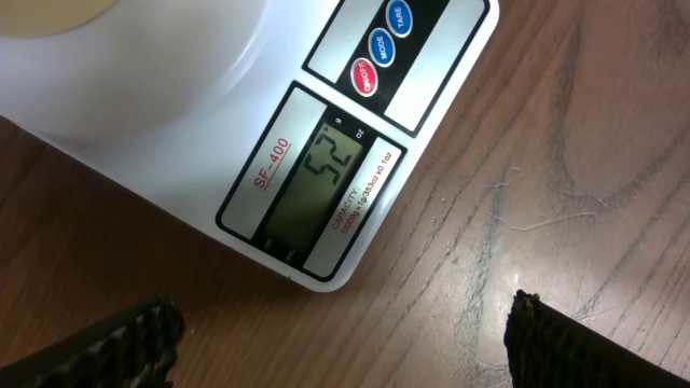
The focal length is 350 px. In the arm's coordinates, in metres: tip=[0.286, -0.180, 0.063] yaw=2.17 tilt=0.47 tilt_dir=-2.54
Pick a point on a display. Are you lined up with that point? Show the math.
Display: pixel (303, 210)
Going straight down, the gripper lands at: (345, 274)
Offset right in the image ≈ -0.018 m
Offset up in the image ≈ 0.027 m
Image right, in the arm's axes = (cos(yaw), sin(yaw)) = (cos(2.17), sin(2.17)) = (-0.564, 0.826)
Image up, in the arm's axes = (-sin(yaw), cos(yaw)) = (-0.826, -0.564)
Move = offset right × image right + offset up × image up = -0.018 × (-0.564, 0.826) + 0.027 × (-0.826, -0.564) = (-0.012, -0.030) m
New position = tip + move = (0.286, -0.180) + (-0.012, -0.030) = (0.274, -0.210) m
Length of the move = √((-0.012)² + (-0.030)²) = 0.032 m
Lined up (within 0.02 m)? 0.032 ≥ 0.02, so no
